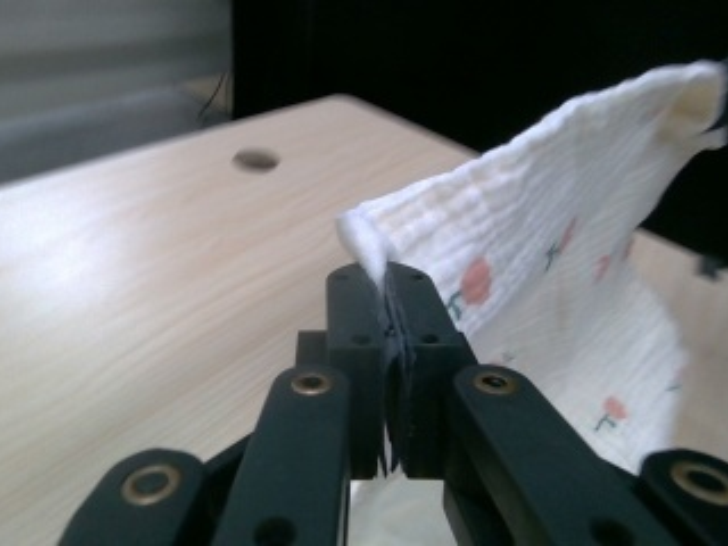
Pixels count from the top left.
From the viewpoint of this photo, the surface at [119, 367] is 29.5 centimetres away.
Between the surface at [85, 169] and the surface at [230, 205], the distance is 14.7 centimetres.
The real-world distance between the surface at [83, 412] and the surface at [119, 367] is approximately 3.6 centimetres.
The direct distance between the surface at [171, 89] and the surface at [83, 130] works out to 49.1 centimetres.
